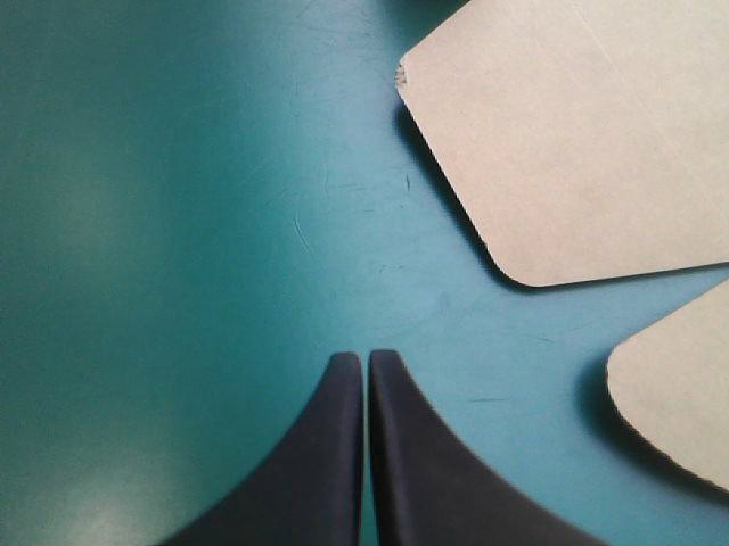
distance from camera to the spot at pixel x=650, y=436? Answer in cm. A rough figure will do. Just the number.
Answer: 21
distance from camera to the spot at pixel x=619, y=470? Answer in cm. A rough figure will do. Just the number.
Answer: 20
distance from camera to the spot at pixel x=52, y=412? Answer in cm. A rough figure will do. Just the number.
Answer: 21
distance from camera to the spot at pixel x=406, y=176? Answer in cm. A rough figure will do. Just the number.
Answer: 25
